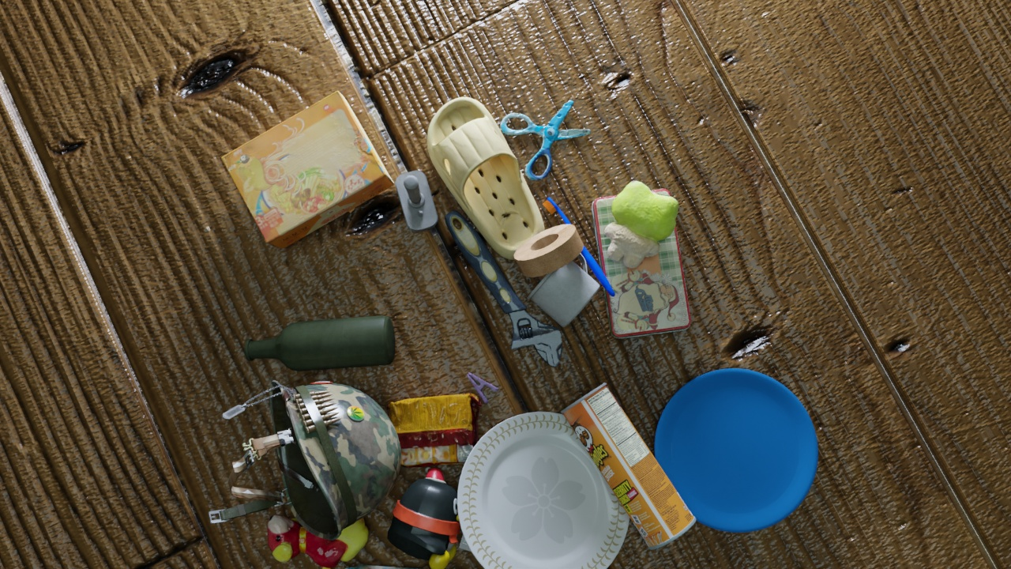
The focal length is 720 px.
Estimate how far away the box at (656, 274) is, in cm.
103.7
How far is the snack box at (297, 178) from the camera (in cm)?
105.2
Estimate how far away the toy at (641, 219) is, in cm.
99.6
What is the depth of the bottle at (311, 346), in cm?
103.3
